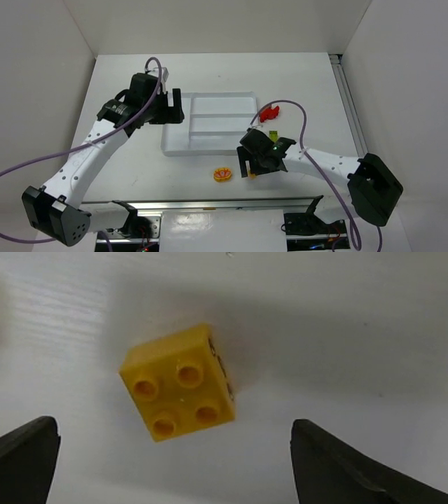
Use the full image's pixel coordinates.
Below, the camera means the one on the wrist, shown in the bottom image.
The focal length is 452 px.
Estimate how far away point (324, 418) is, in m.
0.173
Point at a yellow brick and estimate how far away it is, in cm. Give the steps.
Position in the image: (178, 384)
Endpoints: (161, 338), (193, 431)
Span in pixels = sqrt((193 - 161)^2 + (431 - 338)^2) = 98 px
True span: about 3.5 cm
Distance from the camera = focal length * true span / span in pixels = 452 * 3.5 / 98 = 16.1 cm
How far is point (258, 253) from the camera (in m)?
0.147
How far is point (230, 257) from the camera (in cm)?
14.8
